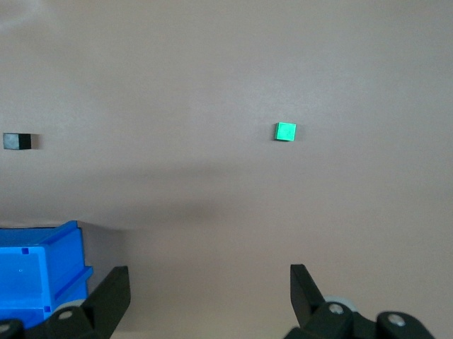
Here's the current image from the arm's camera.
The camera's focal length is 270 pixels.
To slide the blue bin at (44, 273) toward the centre of the photo, which side of it should you push on, right or left?
=> Left.
Should I tell a person facing the camera to turn to their left from the black cube at (13, 140) to find the green cube at (285, 130)?
=> Yes.
Viewing this image upside down (turned, not mirrored), which side of the black cube at (13, 140) is the green cube at (285, 130) on, left or right?
=> Left.
